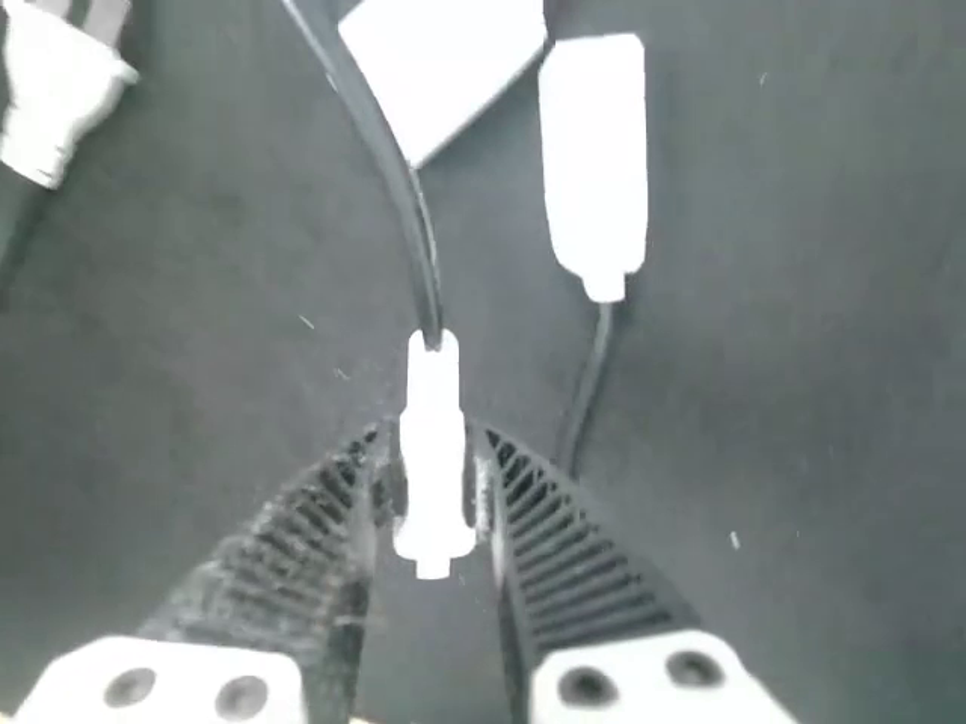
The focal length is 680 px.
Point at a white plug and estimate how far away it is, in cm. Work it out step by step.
Position in the image: (433, 534)
Endpoints: (434, 352), (434, 578)
Apparent span = 578 − 352 = 226 px
True span ≈ 4.2 cm
Distance = focal length × true span ÷ apparent span = 680 × 4.2 ÷ 226 = 12.6 cm
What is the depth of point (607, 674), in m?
0.07
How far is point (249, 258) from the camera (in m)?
0.18
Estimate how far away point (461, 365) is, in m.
0.19
